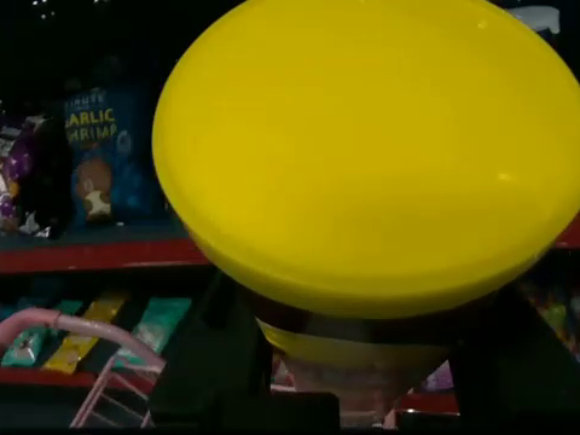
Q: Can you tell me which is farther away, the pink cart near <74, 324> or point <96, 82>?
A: point <96, 82>
